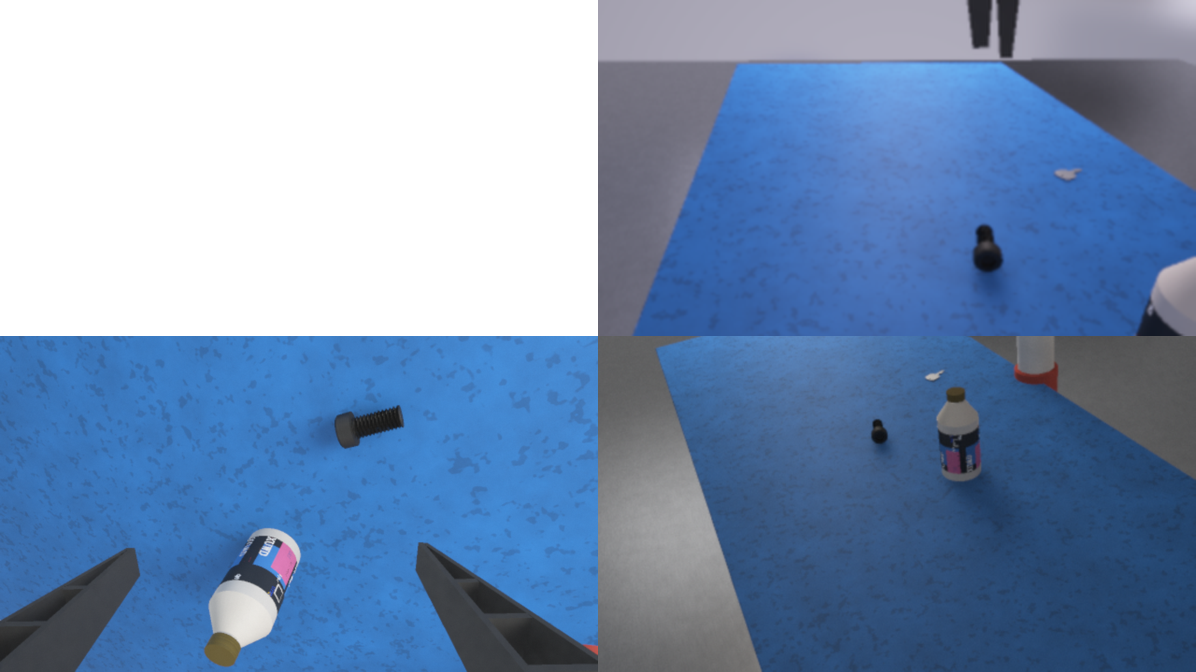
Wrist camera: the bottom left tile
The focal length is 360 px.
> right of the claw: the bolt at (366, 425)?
yes
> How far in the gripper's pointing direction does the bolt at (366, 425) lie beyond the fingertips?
19.1 cm.
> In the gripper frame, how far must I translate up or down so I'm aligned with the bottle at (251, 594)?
That's 13.1 cm down, gripper frame.
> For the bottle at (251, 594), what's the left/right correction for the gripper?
Looks like 3.7 cm left.
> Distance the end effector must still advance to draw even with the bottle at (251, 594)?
Roughly 16.8 cm.
